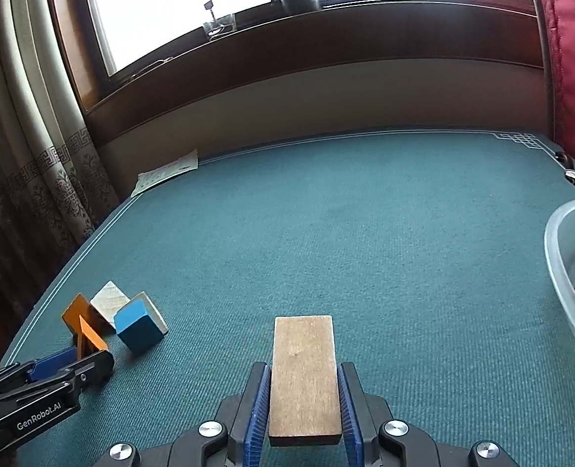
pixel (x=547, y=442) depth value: 8.2 cm
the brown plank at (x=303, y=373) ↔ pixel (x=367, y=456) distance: 5.3 cm
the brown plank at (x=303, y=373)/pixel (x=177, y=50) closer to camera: the brown plank at (x=303, y=373)
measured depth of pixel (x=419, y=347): 15.7 cm
